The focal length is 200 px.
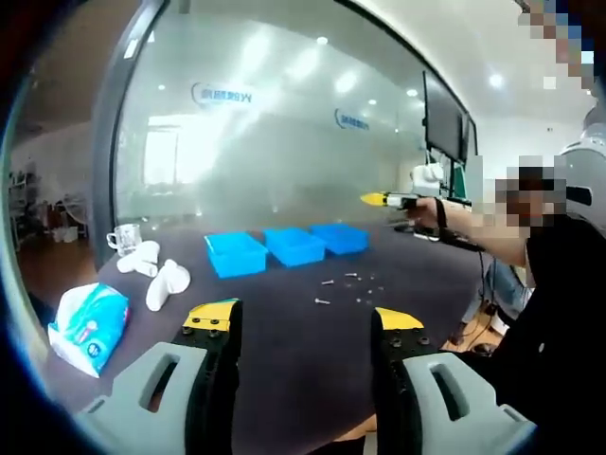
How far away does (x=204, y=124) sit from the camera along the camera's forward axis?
0.582m

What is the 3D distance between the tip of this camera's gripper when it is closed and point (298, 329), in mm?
163

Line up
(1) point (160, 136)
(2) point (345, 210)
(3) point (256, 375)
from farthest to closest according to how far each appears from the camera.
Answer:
(2) point (345, 210)
(1) point (160, 136)
(3) point (256, 375)

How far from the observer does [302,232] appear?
1.968 ft

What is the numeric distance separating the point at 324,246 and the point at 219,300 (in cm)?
28.6

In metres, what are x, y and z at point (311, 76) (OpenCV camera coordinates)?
(0.012, -0.654, 0.749)

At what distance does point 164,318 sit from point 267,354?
0.553 feet

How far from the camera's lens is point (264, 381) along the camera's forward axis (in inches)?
6.16

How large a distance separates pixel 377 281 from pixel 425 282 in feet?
0.389

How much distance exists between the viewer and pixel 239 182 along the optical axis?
2.299 ft

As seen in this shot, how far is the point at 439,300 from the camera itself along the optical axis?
303mm

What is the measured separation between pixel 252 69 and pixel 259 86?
8.8 centimetres

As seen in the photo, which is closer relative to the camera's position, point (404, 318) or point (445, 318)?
point (404, 318)

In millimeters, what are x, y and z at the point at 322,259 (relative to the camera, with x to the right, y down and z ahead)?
(36, 101, 510)

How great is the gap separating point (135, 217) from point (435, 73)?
2.841 m

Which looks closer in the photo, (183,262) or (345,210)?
(183,262)

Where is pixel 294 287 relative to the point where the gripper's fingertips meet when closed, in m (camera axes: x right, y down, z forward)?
(-0.025, 0.079, 0.244)

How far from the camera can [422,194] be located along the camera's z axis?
0.384 meters

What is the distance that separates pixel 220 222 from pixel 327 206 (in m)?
0.485

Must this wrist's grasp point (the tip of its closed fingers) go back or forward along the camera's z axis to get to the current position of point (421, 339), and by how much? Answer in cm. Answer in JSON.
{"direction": "back", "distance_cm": 5.8}

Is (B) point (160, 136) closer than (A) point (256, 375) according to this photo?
No

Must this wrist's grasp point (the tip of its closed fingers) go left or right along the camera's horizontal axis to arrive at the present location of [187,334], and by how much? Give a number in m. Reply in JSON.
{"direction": "left", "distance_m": 0.053}

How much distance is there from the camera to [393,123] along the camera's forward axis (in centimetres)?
110.0

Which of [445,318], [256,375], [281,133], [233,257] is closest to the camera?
[256,375]

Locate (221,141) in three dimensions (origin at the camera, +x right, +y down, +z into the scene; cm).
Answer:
(-31.1, -27.8, 63.0)

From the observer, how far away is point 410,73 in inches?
45.50

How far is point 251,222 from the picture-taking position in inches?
29.82
